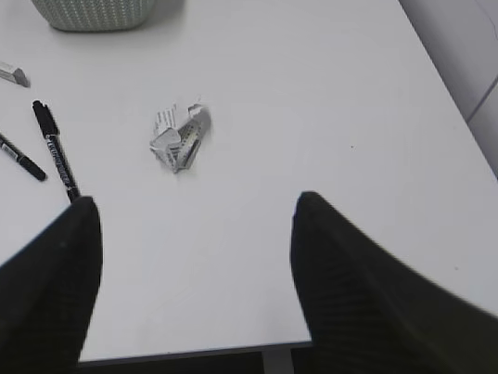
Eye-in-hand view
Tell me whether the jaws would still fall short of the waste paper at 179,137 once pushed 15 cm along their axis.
Yes
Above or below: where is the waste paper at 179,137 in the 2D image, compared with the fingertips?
Above
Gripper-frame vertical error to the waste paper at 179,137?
Down: 9.4 cm
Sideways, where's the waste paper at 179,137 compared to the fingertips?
Left: 1.2 cm
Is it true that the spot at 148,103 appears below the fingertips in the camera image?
No
